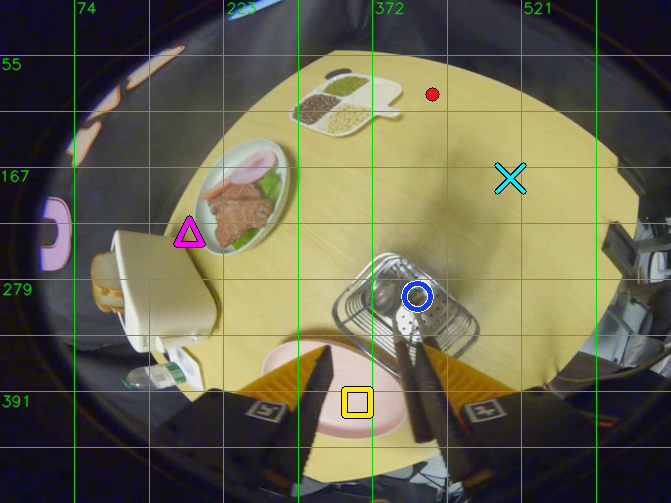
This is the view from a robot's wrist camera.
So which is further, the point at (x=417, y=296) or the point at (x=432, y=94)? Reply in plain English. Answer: The point at (x=432, y=94) is the more distant one.
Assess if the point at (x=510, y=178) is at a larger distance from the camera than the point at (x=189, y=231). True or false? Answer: False
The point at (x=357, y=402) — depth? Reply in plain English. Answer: Maybe 0.247m.
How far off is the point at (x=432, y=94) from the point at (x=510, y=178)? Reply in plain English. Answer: roughly 0.217m
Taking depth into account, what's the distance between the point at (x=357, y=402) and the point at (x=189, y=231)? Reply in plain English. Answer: approx 0.442m
